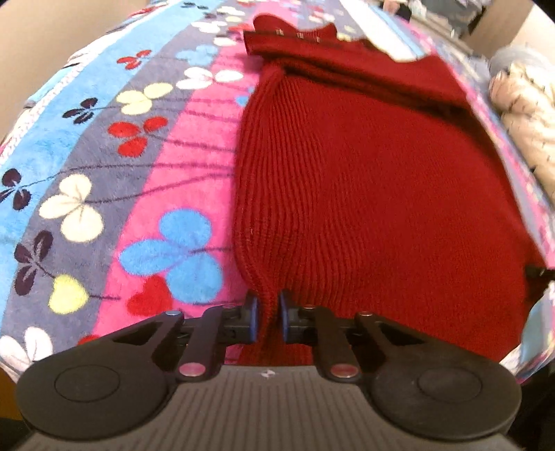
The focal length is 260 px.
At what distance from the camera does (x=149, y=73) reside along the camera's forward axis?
10.57 inches

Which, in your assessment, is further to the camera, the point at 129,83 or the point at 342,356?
the point at 129,83

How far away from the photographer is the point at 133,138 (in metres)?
0.214

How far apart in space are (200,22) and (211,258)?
499mm

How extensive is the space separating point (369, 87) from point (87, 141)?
14.63 inches

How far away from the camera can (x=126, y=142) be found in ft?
0.693

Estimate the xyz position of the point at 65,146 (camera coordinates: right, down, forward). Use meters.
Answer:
(-0.213, -0.088, 0.195)

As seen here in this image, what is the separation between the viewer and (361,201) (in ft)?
0.748

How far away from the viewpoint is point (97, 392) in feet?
0.139

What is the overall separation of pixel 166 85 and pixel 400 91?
13.28 inches

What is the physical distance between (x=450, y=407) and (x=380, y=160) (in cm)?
26.7

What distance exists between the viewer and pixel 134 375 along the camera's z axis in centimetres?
5.2

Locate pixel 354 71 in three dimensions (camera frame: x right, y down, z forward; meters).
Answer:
(0.121, -0.229, 0.304)

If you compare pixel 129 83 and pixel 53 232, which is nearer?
pixel 53 232

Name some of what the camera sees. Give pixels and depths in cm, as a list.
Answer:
- striped floral blanket (104, 167): 19.5 cm
- dark red knitted sweater (375, 180): 24.5 cm

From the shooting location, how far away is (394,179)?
0.253m

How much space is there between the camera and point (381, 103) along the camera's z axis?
0.320m

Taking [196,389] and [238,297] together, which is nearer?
[196,389]
